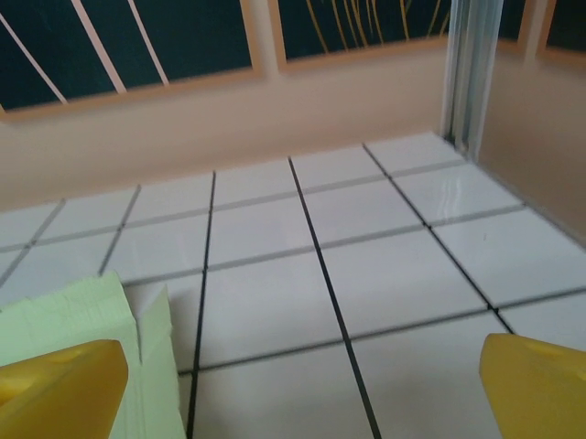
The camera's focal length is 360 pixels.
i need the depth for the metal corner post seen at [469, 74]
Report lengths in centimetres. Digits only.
45.7
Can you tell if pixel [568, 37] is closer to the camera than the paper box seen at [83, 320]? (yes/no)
No.
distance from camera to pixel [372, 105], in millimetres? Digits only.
487
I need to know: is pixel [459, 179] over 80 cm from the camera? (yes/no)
No.
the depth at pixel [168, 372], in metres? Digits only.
0.219
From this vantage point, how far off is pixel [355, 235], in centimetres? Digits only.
32.6
